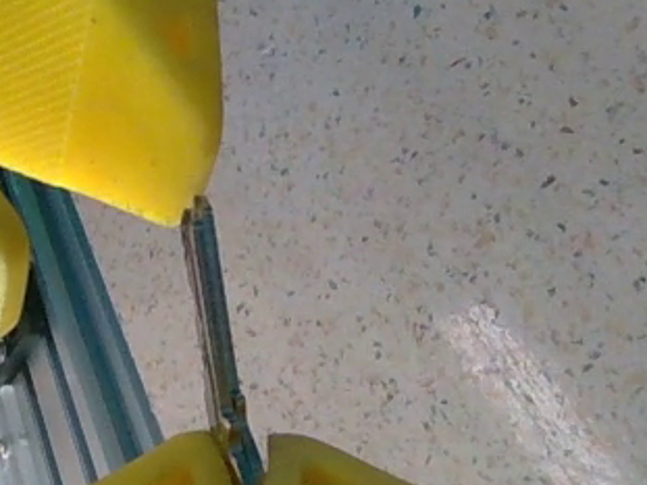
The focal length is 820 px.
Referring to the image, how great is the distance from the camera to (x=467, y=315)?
0.24 m

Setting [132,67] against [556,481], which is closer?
[132,67]

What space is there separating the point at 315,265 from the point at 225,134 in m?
0.07

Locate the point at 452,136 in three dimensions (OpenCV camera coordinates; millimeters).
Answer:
(38, -32, 247)

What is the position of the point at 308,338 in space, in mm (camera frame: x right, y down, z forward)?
(-6, 32, 281)

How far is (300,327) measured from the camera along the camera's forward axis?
0.28 metres

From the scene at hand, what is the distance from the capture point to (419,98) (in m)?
0.26

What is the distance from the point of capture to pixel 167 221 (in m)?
0.10

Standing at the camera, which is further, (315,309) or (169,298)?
(169,298)

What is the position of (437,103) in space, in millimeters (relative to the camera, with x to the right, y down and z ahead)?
(34, -43, 251)

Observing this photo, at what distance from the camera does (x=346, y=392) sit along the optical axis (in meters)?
0.27

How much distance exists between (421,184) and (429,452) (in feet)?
0.26

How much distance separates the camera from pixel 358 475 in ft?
0.27

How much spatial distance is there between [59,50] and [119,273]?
0.931 feet

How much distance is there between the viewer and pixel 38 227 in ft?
1.39

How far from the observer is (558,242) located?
0.22 m

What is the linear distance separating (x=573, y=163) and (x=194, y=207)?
0.15 meters

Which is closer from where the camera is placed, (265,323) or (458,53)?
(458,53)

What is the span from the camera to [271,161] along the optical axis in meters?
0.30

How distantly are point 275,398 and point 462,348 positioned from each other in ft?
0.26

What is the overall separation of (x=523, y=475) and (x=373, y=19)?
0.15 m

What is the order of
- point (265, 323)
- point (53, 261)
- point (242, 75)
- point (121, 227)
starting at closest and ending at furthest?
point (265, 323)
point (242, 75)
point (121, 227)
point (53, 261)

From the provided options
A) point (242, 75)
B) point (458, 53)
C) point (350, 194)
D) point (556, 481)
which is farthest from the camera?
point (242, 75)
